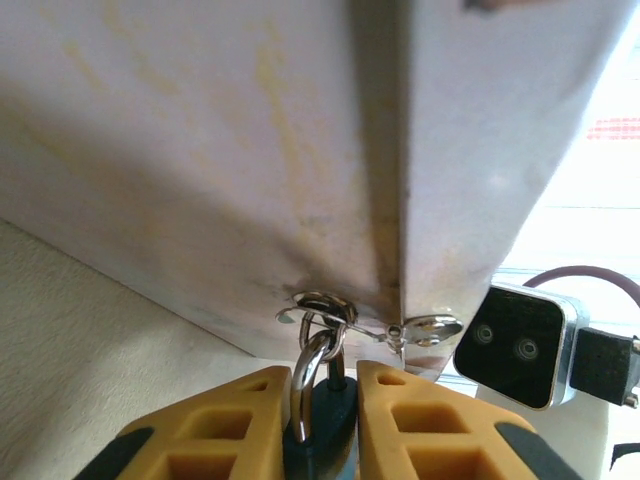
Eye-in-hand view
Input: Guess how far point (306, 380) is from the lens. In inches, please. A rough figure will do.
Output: 3
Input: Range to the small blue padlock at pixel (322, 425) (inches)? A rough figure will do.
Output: 3
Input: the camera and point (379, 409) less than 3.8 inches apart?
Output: yes
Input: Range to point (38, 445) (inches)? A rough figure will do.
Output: 3
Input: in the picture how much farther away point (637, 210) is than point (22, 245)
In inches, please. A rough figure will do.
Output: 20
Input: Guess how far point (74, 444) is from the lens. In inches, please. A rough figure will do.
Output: 3
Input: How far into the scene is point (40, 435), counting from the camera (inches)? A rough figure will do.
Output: 3
